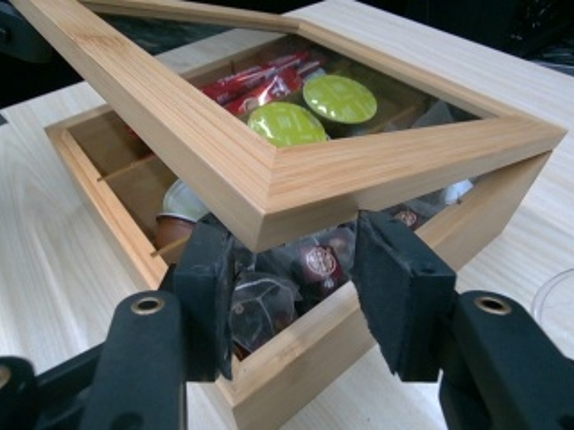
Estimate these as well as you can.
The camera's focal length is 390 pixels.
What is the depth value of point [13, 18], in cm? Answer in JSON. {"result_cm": 18.8}
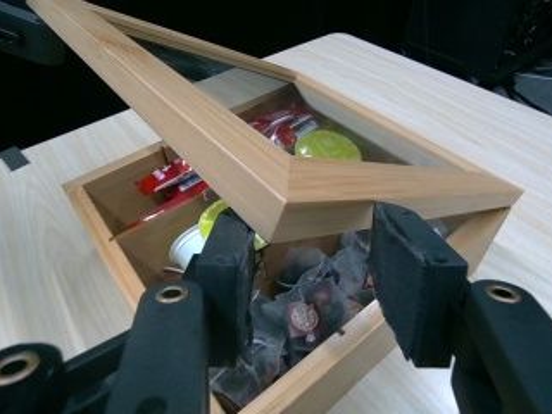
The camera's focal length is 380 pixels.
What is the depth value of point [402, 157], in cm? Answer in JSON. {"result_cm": 27.6}
